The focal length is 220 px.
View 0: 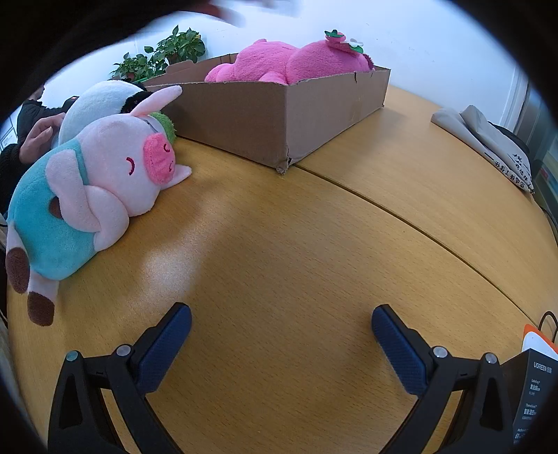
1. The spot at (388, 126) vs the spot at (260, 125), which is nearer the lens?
spot at (260, 125)
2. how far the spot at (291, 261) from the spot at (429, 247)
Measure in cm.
11.1
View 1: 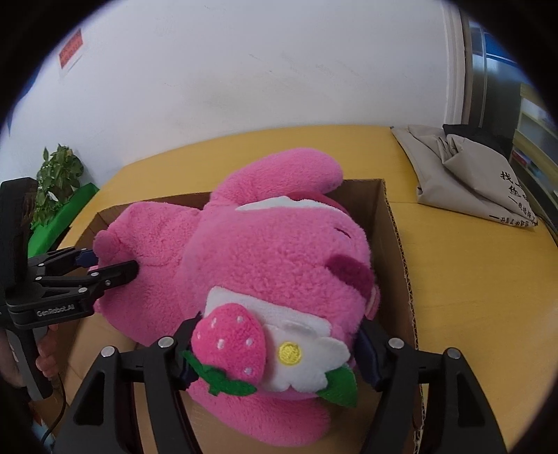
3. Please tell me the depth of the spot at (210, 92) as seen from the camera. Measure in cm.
54.3
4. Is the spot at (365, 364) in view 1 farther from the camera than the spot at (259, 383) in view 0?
No.
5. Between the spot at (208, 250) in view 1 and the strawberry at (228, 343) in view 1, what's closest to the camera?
strawberry at (228, 343) in view 1
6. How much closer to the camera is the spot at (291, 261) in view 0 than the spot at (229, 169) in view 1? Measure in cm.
32.7
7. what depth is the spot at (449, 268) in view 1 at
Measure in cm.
20.8
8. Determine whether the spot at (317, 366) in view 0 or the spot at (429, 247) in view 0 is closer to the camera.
spot at (317, 366) in view 0
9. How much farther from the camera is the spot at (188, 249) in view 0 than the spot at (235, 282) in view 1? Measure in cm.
4.4
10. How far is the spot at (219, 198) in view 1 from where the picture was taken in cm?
18.5
